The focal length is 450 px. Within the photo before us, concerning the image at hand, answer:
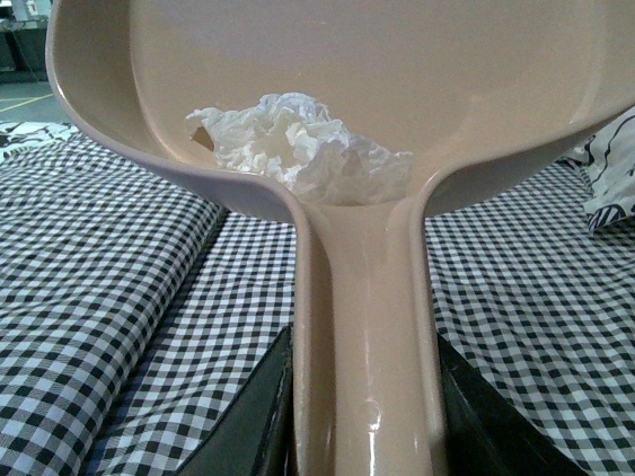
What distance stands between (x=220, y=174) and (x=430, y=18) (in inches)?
5.26

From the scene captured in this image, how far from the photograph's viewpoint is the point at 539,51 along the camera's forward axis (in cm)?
17.5

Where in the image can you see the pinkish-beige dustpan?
(488, 72)

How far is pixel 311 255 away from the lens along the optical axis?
3.55 inches

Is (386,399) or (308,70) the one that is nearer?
(386,399)

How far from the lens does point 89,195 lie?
30.03 inches

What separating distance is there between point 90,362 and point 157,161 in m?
0.401

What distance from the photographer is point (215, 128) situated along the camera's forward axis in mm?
171

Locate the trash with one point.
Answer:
[302,152]

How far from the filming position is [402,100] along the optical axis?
0.176 metres

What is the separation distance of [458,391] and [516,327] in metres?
0.506

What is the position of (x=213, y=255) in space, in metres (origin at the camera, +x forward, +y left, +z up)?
(0.737, 0.170, -0.029)

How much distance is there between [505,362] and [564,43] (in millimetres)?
387

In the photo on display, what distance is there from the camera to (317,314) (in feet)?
0.283

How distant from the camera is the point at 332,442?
3.11 inches

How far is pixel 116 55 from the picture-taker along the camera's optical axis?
18.7 centimetres

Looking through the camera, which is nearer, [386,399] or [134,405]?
[386,399]

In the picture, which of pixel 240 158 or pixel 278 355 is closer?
pixel 278 355

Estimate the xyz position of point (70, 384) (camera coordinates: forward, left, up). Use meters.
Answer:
(0.405, 0.225, -0.133)
